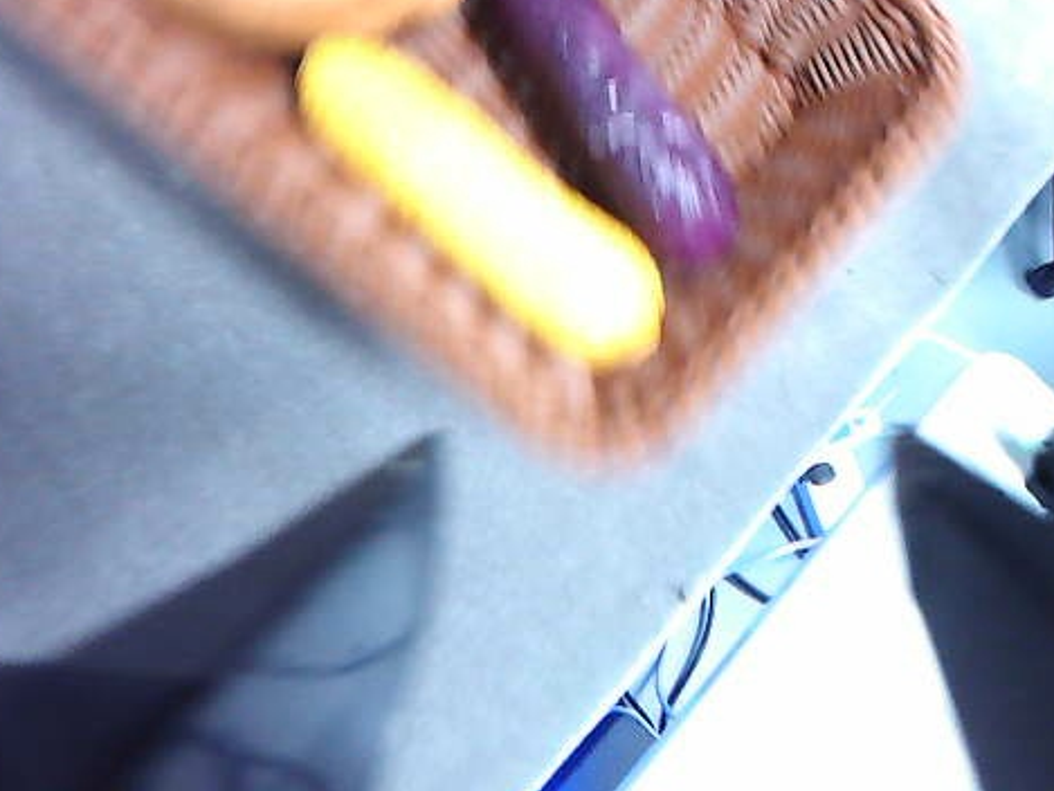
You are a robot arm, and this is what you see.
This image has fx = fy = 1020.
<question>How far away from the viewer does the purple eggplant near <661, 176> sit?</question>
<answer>12.5 inches</answer>
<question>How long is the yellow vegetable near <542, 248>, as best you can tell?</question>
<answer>5.3 inches</answer>
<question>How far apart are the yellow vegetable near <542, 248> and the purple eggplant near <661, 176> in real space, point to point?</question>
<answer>1.8 inches</answer>
